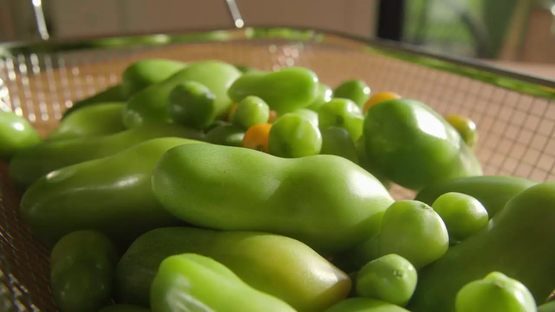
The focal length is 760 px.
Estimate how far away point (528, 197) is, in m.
0.296
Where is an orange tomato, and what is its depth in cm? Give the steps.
Pixel: (379, 99)
Edge pixels: (362, 108), (396, 93)
Size in the image = √((396 - 362)² + (108 - 93)²) = 37 px
True size ≈ 2.0 cm
Depth = focal length · true size / size in the image = 760 · 2.0 / 37 = 41.1 cm
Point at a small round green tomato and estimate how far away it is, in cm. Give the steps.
Pixel: (413, 232)
Edge pixels: (383, 215), (445, 251)
Size in the image = √((445 - 383)² + (251 - 215)²) = 72 px
True size ≈ 2.7 cm
Depth = focal length · true size / size in the image = 760 · 2.7 / 72 = 28.5 cm
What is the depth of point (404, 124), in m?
0.340
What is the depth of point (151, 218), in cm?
32.6
